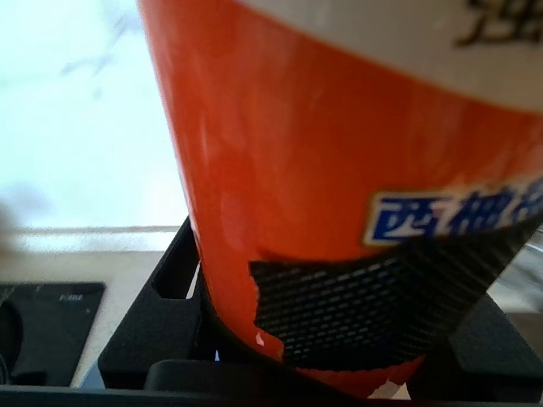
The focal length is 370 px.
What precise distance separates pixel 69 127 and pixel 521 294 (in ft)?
1.88

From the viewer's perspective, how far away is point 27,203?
498 millimetres

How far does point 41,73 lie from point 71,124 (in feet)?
0.20

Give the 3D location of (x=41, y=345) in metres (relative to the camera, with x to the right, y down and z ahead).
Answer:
(-0.283, 0.175, 0.448)

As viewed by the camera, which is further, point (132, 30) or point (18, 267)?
point (18, 267)

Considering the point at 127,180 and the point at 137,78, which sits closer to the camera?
the point at 137,78

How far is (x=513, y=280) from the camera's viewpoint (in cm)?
46.1

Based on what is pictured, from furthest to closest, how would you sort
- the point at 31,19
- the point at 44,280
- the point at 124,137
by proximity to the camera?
the point at 44,280
the point at 124,137
the point at 31,19

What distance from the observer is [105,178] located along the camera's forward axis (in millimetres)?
460

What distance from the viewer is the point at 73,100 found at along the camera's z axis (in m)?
0.38

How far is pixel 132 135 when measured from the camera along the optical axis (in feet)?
1.35

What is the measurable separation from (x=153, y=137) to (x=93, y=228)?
0.654 feet

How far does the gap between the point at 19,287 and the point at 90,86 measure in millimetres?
329

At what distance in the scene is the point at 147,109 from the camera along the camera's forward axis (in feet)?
1.28

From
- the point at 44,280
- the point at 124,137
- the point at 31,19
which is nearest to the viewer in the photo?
the point at 31,19

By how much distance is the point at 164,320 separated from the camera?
0.08 metres

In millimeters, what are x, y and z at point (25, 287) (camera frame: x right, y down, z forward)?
(-348, 119, 516)

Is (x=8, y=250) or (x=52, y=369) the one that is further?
(x=8, y=250)

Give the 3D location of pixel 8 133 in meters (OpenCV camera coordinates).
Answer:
(-0.298, -0.079, 0.415)

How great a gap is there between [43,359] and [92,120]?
0.29m

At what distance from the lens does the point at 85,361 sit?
0.43 metres

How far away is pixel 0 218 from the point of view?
1.716 ft
